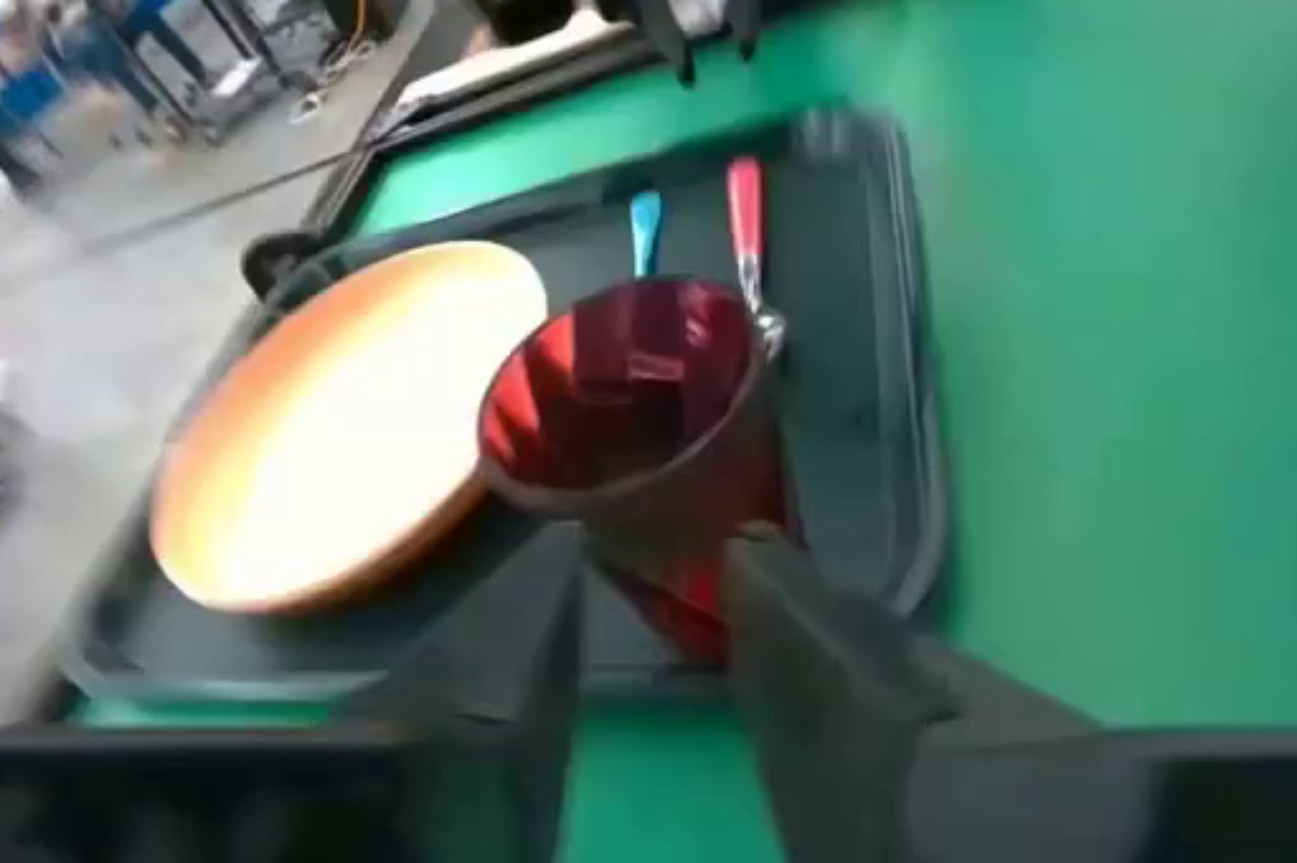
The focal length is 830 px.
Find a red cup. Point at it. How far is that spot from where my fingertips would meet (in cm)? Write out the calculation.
Where the fingertips would meet: pixel (654, 557), depth ≈ 11.0 cm
Red cup: pixel (630, 442), depth ≈ 28.8 cm
Forward = object depth − fingertip depth = 28.8 − 11.0 = 17.8 cm
Right of the fingertips ≈ 0.8 cm
Down from the fingertips ≈ -0.9 cm
Distance = √(forward² + right² + down²) = √(17.8² + 0.8² + (-0.9)²) = 17.8 cm
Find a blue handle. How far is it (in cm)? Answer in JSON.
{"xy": [648, 204], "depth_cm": 50.8}
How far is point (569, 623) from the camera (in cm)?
8.7
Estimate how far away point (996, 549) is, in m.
0.272
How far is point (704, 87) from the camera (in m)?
0.579
